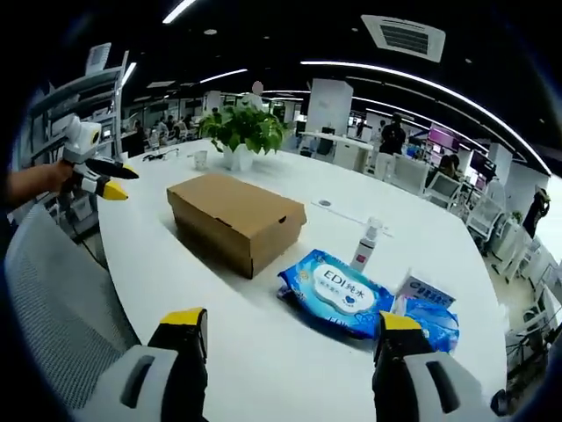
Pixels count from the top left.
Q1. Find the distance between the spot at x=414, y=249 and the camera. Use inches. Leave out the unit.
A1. 17.3

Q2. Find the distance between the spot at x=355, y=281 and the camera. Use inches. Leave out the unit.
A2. 11.2

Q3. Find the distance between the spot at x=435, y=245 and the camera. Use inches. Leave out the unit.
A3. 18.4

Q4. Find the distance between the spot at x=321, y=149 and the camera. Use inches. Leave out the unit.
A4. 173.2

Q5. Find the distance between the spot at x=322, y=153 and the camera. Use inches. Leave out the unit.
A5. 174.9

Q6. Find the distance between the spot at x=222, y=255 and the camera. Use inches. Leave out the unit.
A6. 12.9

